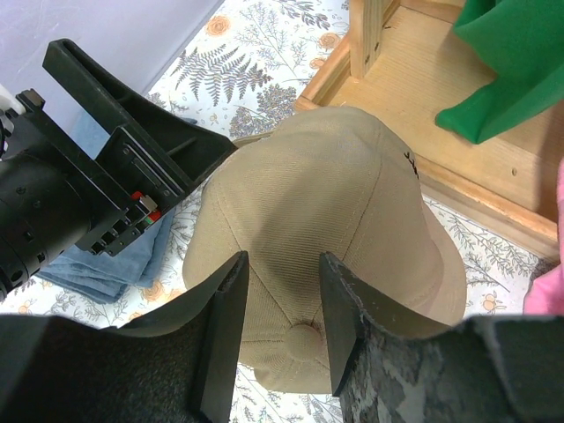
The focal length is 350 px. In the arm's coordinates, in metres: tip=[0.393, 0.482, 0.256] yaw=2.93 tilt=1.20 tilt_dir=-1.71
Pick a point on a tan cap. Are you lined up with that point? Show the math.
Tan cap: at (330, 184)
Where the gripper would land if lowered straight down: (285, 259)
Error right in the picture ≈ 0.021 m
Error up in the picture ≈ 0.034 m
Picture right, in the arm's axes = (cos(yaw), sin(yaw)) = (cos(2.93), sin(2.93)) = (-0.978, 0.210)
Picture up, in the arm's axes = (-sin(yaw), cos(yaw)) = (-0.210, -0.978)
Move = error right · picture right + error up · picture up = 0.021 · (-0.978, 0.210) + 0.034 · (-0.210, -0.978) = (-0.028, -0.029) m
New position = tip + move = (0.393, 0.482) + (-0.028, -0.029) = (0.365, 0.453) m
Distance to move = √((-0.028)² + (-0.029)²) = 0.040 m
Lined up (within 0.02 m)? 0.040 ≥ 0.02, so no
